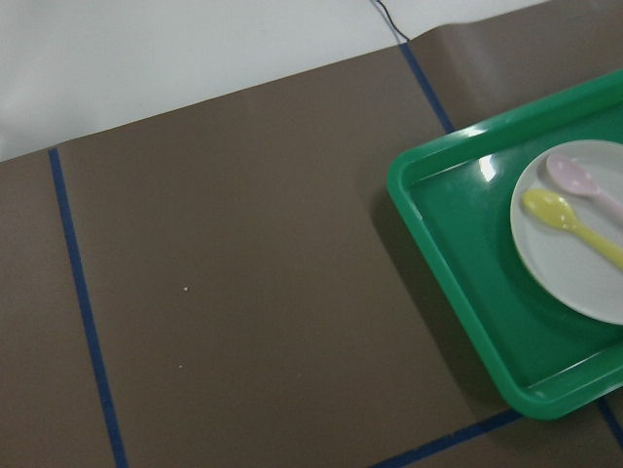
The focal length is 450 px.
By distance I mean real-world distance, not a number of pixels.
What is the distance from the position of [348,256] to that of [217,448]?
20.3 centimetres

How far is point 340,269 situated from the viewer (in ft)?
1.41

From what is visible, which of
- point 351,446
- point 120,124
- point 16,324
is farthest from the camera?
point 120,124

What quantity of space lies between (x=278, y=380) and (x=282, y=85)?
12.12 inches

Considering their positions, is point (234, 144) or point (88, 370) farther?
point (234, 144)

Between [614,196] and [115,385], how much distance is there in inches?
19.88

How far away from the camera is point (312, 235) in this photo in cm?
44.1

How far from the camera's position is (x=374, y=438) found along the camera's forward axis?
383 millimetres

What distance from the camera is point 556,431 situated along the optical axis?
38.5cm

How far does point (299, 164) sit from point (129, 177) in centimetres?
17.3

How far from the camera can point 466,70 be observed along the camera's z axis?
1.640 feet

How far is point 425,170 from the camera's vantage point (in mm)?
448

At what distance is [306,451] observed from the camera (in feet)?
1.25

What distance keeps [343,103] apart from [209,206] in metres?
0.18

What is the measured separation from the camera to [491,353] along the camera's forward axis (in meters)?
0.37

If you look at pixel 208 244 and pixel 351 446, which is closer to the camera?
pixel 351 446

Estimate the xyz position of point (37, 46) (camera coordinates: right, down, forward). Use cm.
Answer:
(-32.1, -22.2, 52.7)

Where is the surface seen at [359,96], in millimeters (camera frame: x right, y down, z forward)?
(52, -152, 491)

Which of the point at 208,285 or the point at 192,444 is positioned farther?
the point at 208,285

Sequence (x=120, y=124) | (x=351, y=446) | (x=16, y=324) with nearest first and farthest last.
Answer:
(x=351, y=446) → (x=16, y=324) → (x=120, y=124)

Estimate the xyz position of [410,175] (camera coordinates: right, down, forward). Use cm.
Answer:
(9.7, -5.9, 44.2)

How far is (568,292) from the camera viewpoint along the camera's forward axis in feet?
1.36

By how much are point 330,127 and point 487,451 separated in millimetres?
338
